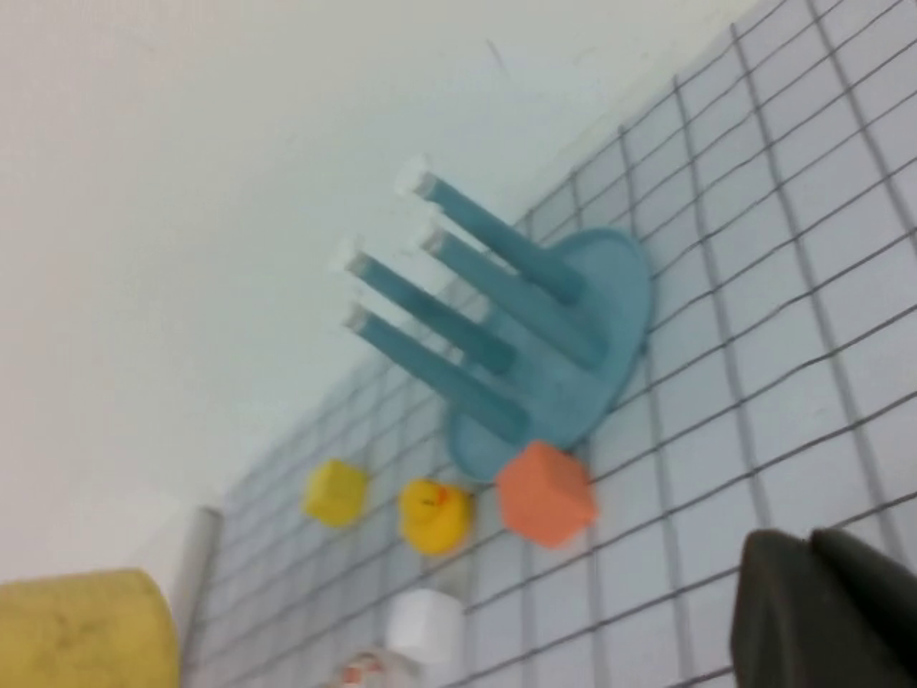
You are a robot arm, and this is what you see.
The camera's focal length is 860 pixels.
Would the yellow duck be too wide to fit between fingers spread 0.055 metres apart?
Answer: No.
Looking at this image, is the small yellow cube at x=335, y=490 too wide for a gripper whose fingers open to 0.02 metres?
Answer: Yes.
